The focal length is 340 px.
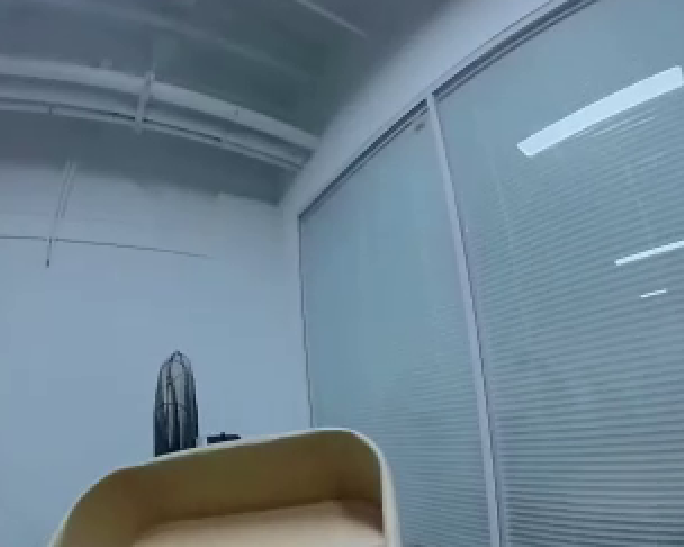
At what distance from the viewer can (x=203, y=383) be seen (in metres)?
1.638

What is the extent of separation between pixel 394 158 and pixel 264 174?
1.213 m

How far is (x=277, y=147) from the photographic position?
204.2 cm

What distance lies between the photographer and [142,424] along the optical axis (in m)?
1.417

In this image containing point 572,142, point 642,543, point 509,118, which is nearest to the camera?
point 642,543

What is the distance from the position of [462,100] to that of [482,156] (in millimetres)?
279

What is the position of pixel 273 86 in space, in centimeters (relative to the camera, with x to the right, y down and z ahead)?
(-49.1, -131.1, 243.3)

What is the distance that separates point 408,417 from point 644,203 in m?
0.973

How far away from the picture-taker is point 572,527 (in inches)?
22.09

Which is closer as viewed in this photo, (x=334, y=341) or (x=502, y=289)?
(x=502, y=289)

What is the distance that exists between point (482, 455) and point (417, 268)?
2.229 ft

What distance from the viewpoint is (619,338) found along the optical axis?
24.69 inches

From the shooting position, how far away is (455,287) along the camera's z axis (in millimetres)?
1064

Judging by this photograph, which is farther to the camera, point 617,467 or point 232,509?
point 617,467

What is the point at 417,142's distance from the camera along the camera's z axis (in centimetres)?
136.1

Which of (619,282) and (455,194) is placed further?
(455,194)

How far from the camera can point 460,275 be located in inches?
41.36

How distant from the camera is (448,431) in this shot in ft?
3.128

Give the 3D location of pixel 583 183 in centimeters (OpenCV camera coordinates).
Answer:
(60.9, -27.5, 79.0)

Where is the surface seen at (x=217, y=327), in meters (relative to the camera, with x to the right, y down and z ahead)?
(-0.667, 0.261, 1.801)

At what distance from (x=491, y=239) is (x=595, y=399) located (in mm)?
550

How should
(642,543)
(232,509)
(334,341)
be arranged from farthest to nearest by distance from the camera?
(334,341) → (642,543) → (232,509)

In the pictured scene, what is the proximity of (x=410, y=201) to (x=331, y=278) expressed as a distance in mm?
552
